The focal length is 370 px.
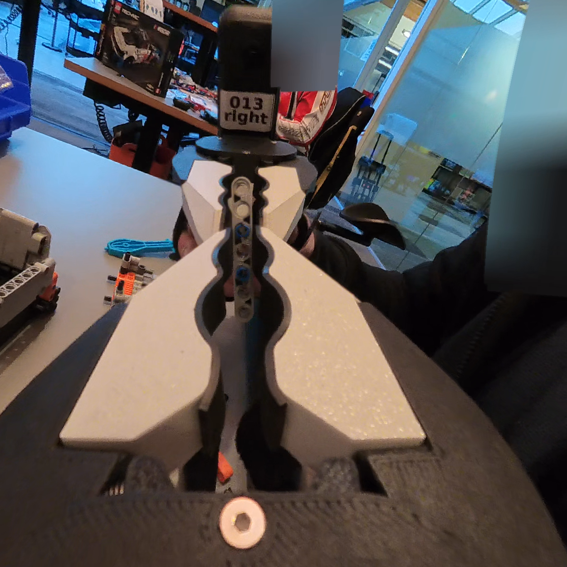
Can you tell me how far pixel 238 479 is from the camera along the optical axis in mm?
244

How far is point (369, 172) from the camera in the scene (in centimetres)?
428.9

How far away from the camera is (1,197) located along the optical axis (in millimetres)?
362

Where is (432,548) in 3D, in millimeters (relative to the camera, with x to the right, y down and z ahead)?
(18, 34, 50)

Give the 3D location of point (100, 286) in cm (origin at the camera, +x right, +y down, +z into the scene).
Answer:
(-17.4, 0.3, 32.7)

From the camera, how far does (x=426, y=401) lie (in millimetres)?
74

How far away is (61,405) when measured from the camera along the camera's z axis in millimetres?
65

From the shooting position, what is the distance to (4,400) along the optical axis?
20.7 centimetres

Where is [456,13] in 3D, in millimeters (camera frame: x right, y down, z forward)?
(1587, -2544, 3531)

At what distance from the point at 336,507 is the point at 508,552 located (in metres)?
0.024

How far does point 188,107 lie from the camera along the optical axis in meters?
1.517

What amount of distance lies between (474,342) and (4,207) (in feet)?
1.490

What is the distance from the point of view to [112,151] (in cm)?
192.2

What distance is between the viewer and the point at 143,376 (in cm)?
7.3
